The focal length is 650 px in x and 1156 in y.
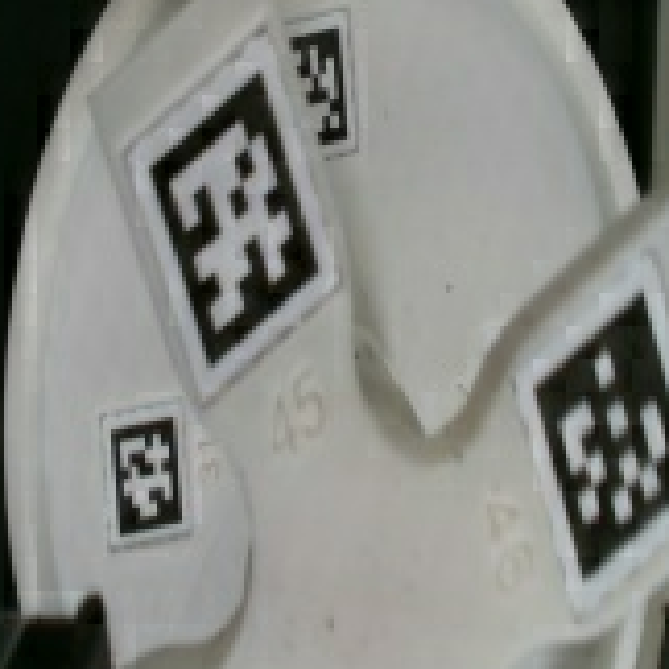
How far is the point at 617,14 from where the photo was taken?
212 millimetres

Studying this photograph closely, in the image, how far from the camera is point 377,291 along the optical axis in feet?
0.70

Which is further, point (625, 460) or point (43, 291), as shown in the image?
point (43, 291)

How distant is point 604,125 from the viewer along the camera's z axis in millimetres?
202

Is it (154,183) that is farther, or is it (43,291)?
(43,291)

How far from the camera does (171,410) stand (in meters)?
0.21

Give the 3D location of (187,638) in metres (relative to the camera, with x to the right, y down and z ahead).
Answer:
(-0.049, 0.057, 0.218)

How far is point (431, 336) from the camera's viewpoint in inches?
8.45

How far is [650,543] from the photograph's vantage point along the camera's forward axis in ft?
0.35

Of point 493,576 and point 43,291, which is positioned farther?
point 43,291

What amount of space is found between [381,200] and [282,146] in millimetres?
113

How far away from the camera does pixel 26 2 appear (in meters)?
0.21

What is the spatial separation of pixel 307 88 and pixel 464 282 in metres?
0.06

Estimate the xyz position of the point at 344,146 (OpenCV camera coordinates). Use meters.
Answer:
(0.003, -0.034, 0.210)

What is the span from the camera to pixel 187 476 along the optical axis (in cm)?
21.5

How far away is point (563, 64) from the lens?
0.669 ft

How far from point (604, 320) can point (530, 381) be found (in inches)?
0.54

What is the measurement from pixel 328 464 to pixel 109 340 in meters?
0.13

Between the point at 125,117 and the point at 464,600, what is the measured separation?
0.225ft

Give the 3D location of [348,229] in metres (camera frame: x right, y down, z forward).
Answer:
(0.005, -0.019, 0.212)

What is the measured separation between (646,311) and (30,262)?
17.1 cm
